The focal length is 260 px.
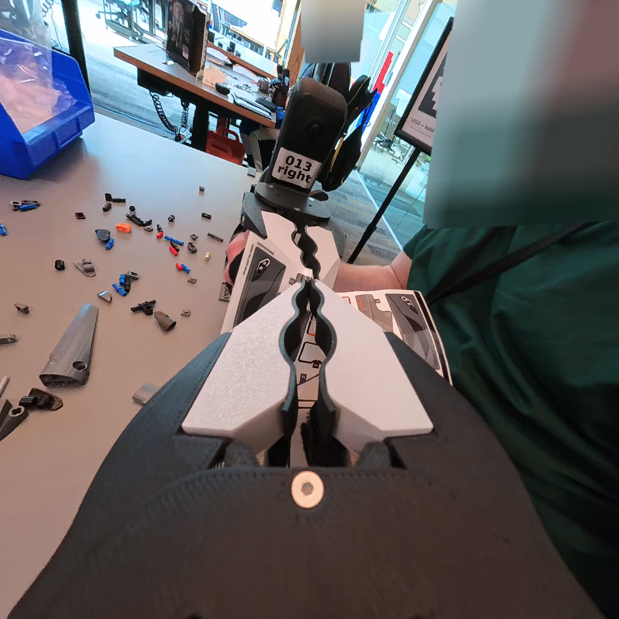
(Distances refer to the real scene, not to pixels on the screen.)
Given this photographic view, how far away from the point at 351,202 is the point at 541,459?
127.50 inches

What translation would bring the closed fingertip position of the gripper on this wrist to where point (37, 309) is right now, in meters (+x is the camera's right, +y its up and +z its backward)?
(-0.241, -0.016, -0.079)

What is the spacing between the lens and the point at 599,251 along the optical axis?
9.74 inches

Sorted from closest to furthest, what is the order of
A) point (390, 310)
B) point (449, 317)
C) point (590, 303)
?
point (390, 310)
point (590, 303)
point (449, 317)

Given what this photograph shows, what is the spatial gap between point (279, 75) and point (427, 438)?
232.3 centimetres

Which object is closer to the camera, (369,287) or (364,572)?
(364,572)

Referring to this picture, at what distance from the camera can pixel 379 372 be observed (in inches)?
3.11

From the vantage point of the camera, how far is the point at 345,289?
0.389 meters

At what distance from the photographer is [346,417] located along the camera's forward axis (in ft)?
0.221

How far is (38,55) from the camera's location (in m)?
0.350

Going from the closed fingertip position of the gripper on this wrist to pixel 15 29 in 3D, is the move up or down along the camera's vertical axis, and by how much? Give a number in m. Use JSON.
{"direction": "up", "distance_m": 0.358}

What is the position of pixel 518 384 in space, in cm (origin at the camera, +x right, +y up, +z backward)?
(19.5, -7.0, -24.2)

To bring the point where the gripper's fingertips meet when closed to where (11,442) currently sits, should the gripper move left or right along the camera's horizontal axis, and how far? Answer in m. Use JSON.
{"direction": "left", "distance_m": 0.194}

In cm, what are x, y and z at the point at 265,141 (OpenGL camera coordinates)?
(-31.0, 119.0, -184.1)

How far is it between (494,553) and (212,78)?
192.5 cm

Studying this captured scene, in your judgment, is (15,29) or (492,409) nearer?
(492,409)

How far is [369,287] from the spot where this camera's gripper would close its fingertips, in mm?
284

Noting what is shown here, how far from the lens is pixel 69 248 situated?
11.26 inches

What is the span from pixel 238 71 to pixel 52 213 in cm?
242.9

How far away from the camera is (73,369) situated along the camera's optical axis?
0.199 meters

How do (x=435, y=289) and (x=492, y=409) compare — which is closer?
(x=492, y=409)

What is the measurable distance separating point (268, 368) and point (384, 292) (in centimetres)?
11.1

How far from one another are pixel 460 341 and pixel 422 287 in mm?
128

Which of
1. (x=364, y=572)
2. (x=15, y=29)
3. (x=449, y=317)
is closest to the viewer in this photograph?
(x=364, y=572)

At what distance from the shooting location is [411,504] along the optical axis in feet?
0.155

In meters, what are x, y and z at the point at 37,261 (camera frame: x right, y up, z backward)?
(-0.273, 0.049, -0.262)

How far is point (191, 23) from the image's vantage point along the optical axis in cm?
128.5
